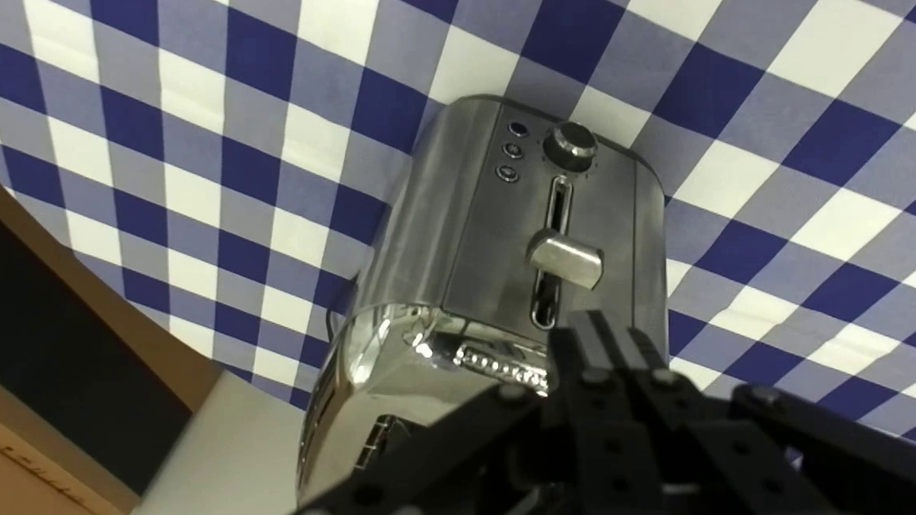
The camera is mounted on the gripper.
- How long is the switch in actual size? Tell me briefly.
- around 3 centimeters
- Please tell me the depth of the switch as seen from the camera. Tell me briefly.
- Around 24 centimeters.
